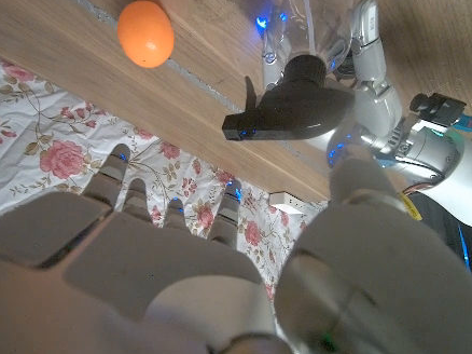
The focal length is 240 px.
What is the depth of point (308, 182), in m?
0.796
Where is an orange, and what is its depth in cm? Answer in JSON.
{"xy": [144, 28], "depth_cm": 29.8}
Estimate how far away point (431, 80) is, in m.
0.372
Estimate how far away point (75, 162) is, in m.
0.529
